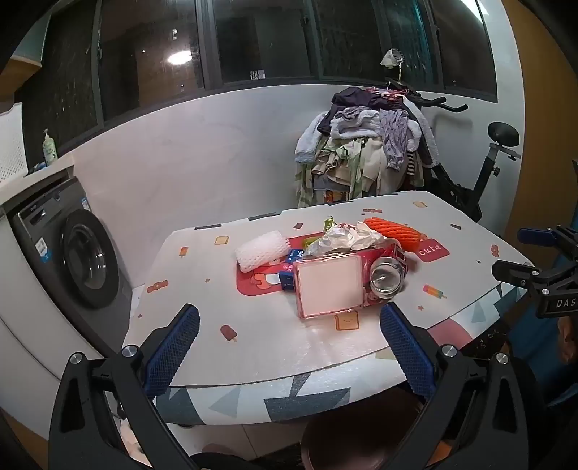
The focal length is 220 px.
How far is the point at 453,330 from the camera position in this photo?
11.00 inches

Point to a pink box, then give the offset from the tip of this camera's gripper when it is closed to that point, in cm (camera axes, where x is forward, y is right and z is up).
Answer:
[329, 284], offset (21.3, 6.7, -3.5)

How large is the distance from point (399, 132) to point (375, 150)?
0.499 ft

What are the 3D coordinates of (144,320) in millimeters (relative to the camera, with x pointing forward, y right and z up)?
(377, -300, -170)

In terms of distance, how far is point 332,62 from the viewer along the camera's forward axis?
50.72 inches

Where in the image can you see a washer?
(83, 259)

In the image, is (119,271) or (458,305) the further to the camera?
(119,271)

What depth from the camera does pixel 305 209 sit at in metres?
0.734

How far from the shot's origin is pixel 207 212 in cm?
125.2

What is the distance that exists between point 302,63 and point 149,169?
124.5 cm

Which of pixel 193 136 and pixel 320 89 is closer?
pixel 193 136

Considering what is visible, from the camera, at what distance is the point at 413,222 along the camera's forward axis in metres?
0.567

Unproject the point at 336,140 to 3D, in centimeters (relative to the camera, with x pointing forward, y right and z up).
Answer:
(100.6, 24.3, 49.4)

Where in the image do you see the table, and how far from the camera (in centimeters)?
(325, 347), 31.1 centimeters

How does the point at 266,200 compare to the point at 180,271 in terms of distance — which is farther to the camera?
the point at 266,200

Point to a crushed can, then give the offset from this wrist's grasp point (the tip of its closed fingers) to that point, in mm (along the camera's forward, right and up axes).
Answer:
(388,271), offset (182, 155, -13)

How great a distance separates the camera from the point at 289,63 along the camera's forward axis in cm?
118.0

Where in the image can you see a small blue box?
(285, 280)

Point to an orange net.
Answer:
(394, 231)

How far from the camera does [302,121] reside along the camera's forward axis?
1.231 metres

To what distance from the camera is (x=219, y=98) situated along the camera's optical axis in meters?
0.986

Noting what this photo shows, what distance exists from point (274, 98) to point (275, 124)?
166 mm

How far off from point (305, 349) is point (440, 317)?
24.3 cm
